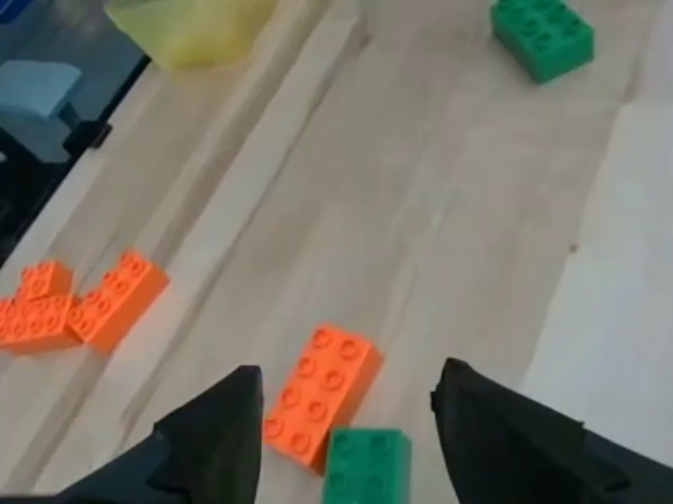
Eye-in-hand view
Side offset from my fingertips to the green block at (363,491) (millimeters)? Around 15 millimeters to the right.
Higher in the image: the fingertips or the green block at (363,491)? The fingertips are higher in the image.
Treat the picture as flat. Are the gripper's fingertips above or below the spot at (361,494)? The gripper's fingertips appear above the spot at (361,494) in the picture.
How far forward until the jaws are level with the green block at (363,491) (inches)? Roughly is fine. 3 inches.
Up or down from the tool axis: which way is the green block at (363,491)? The gripper should go down.
